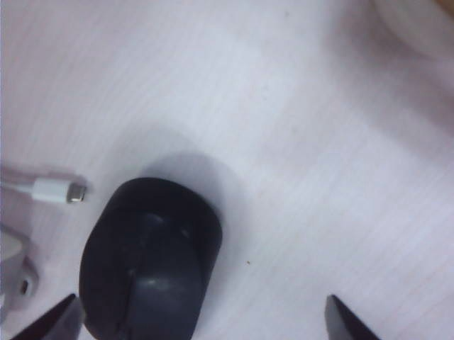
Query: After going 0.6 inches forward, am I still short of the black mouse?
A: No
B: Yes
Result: B
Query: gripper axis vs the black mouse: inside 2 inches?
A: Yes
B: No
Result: A
